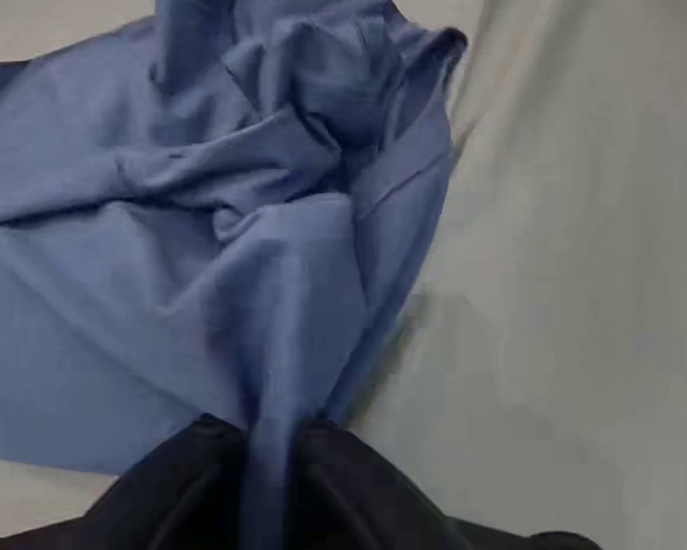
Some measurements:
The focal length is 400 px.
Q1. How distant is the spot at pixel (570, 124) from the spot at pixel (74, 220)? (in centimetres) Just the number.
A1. 26.9

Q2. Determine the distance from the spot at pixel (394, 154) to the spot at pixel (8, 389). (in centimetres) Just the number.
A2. 22.3

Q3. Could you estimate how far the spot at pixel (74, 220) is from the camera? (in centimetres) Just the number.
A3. 17.4

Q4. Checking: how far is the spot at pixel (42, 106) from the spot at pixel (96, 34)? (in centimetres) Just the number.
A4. 11.0

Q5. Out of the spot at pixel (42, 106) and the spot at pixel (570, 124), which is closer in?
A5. spot at pixel (570, 124)

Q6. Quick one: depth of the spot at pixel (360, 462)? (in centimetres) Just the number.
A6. 8.0

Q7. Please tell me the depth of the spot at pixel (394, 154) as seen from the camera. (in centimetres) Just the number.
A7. 18.2

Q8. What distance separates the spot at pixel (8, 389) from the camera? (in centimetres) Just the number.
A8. 14.7

